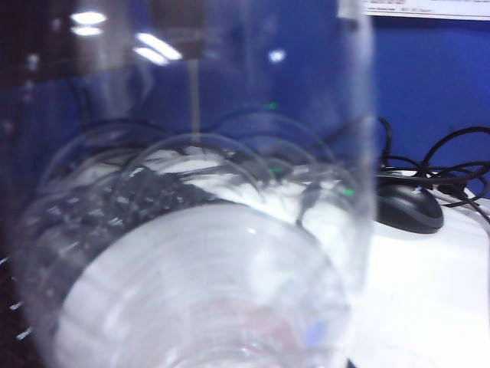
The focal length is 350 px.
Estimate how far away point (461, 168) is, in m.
0.382
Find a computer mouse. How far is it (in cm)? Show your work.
Position in the image: (407, 207)
Endpoints: (406, 230), (413, 185)
Span in the image = sqrt((413 - 406)^2 + (230 - 185)^2) = 46 px
True span: about 4.2 cm
Distance from the camera = focal length * true span / span in the image = 350 * 4.2 / 46 = 32.0 cm
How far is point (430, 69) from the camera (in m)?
0.463
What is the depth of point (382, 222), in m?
0.335
